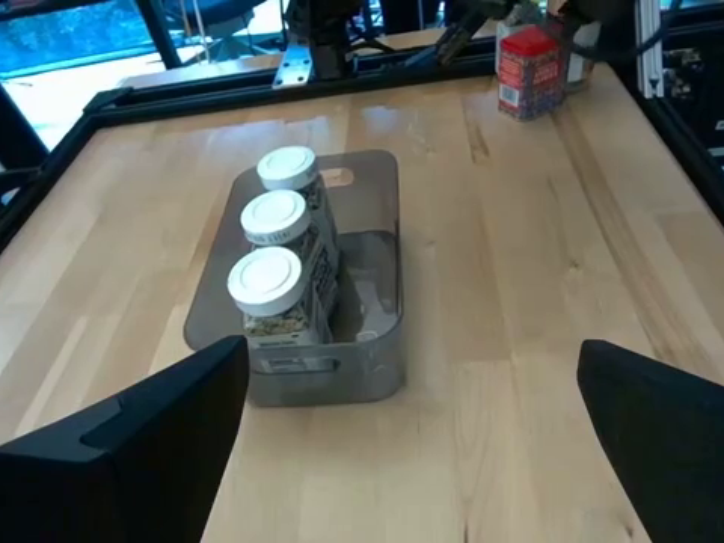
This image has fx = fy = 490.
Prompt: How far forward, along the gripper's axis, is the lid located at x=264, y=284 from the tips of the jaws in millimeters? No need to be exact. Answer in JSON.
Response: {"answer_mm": 164}

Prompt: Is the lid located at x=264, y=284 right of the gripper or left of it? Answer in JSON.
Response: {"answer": "left"}

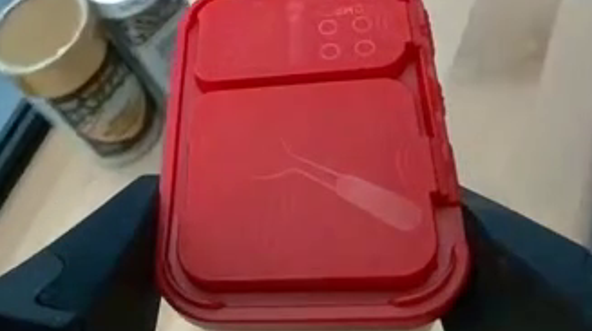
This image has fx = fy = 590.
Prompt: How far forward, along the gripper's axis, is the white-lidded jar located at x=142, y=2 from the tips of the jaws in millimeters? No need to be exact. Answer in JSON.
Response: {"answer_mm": 215}

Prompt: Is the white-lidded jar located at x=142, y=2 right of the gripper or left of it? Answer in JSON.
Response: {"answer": "left"}

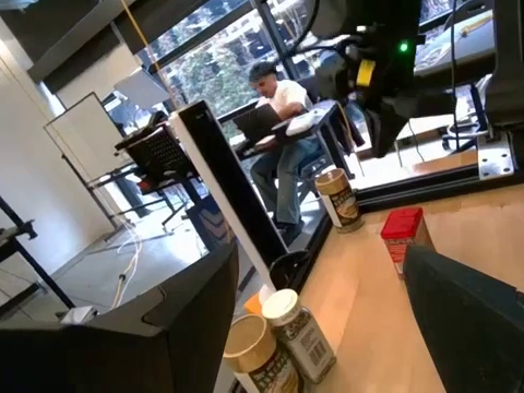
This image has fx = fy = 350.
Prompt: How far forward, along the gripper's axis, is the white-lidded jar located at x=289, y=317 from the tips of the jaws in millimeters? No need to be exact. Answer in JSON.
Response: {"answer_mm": 219}

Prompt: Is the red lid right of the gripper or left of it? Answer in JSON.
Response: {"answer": "right"}

